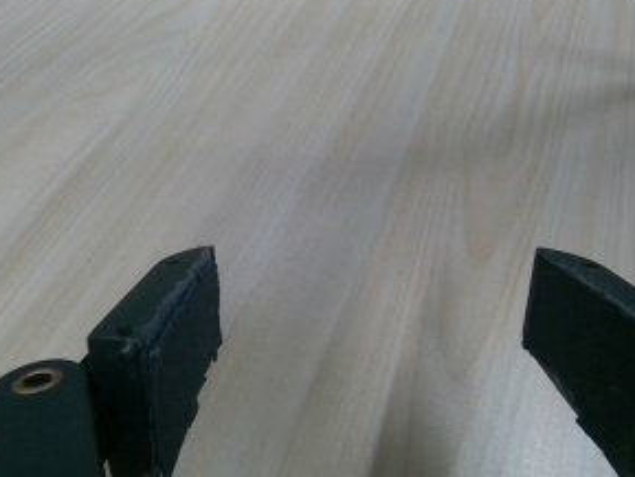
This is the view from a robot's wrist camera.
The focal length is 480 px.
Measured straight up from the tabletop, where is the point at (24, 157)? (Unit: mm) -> Its height is 0 mm.
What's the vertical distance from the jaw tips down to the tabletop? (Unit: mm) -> The tips are 40 mm up.
